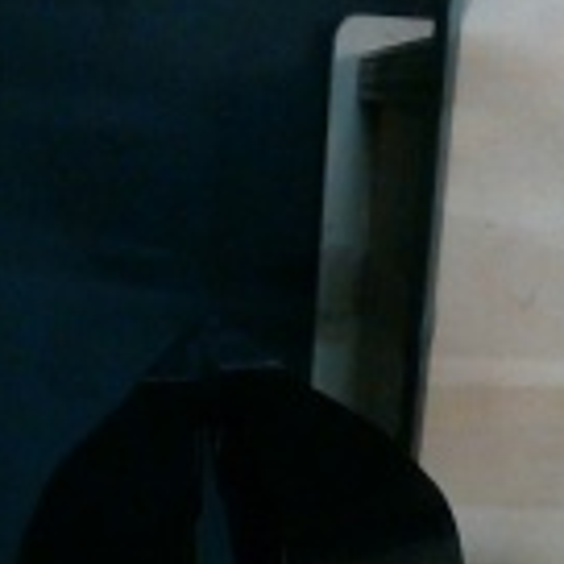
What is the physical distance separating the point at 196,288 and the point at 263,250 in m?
0.03

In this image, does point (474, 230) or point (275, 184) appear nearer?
point (474, 230)

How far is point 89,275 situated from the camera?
0.22 meters

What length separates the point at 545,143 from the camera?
0.388ft

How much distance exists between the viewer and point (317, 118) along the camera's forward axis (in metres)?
0.22

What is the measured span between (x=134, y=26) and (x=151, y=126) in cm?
2.5

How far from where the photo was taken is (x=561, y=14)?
0.12 meters

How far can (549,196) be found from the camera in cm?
12.0

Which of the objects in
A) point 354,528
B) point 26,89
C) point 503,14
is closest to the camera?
point 354,528

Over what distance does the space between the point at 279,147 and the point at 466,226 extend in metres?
0.11

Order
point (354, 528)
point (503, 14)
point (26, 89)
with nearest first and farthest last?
1. point (354, 528)
2. point (503, 14)
3. point (26, 89)

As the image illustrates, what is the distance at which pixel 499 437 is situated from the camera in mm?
127

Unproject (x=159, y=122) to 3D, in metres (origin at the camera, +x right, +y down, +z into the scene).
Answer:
(-0.042, -0.041, 0.215)

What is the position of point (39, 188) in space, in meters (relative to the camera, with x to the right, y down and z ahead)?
(-0.084, -0.024, 0.215)

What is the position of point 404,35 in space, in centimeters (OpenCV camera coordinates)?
(3.9, -6.1, 21.7)

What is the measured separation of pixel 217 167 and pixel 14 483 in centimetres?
11.6

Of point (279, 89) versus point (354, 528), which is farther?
point (279, 89)

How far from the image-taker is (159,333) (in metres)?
0.23

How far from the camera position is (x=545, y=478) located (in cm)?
13.0

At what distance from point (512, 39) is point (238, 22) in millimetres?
116

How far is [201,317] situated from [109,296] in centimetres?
3.3

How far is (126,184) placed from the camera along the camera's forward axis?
0.22 meters

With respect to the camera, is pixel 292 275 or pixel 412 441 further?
pixel 292 275
